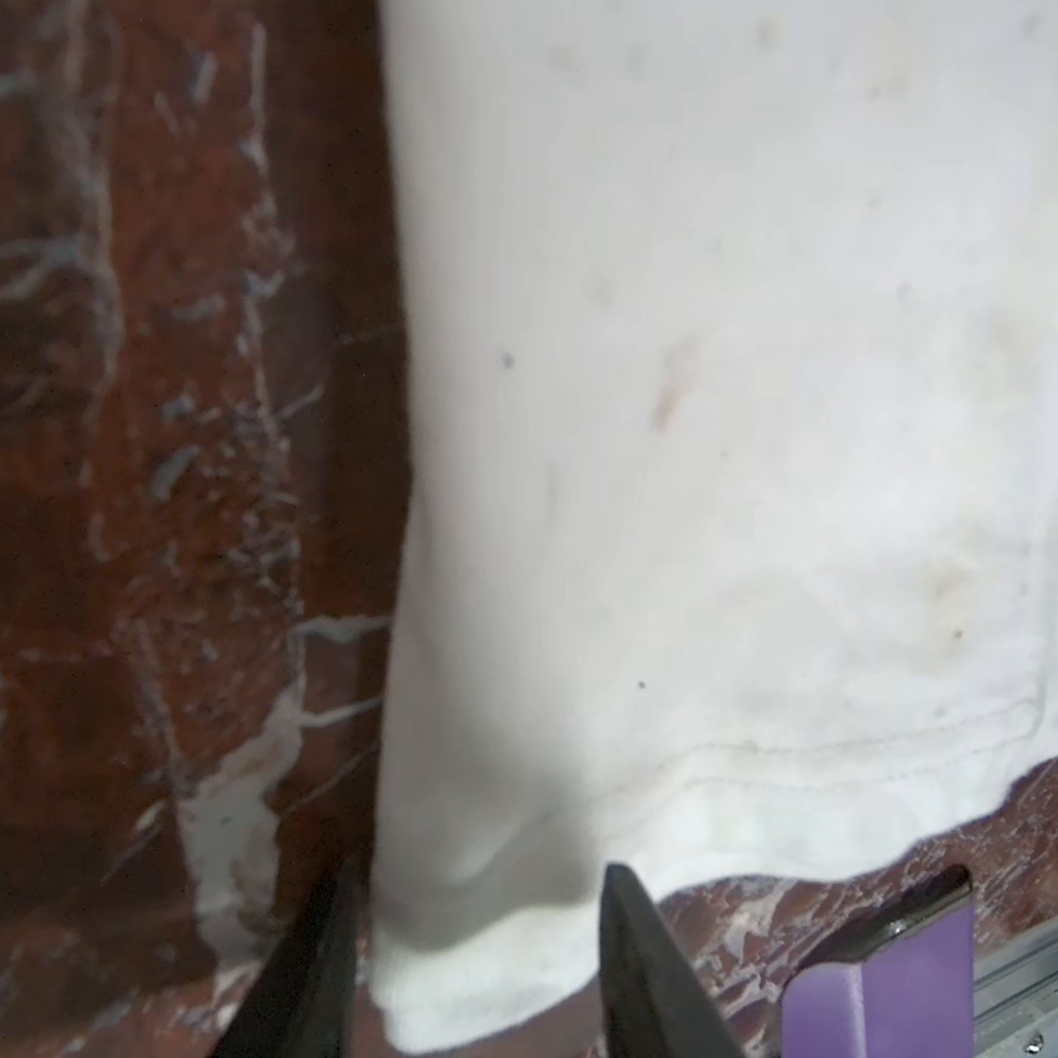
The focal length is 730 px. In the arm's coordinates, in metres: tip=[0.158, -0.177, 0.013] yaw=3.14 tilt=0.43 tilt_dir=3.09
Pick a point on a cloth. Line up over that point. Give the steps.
Cloth: pixel (949, 193)
Spot straight below the gripper: (466, 913)
Offset right in the image: about 0.049 m
Offset up in the image: about 0.080 m
Image right, in the arm's axes = (cos(yaw), sin(yaw)) = (cos(3.14), sin(3.14)) = (-1.000, 0.002)
Image up, in the arm's axes = (-sin(yaw), cos(yaw)) = (-0.002, -1.000)
Move = offset right * image right + offset up * image up = 0.049 * (-1.000, 0.002) + 0.080 * (-0.002, -1.000) = (-0.049, -0.080) m
New position = tip + move = (0.158, -0.177) + (-0.049, -0.080) = (0.109, -0.257) m
Distance to move = sqrt((-0.049)^2 + (-0.080)^2) = 0.094 m
Lined up already (within 0.02 m)? 0.094 >= 0.02, so no
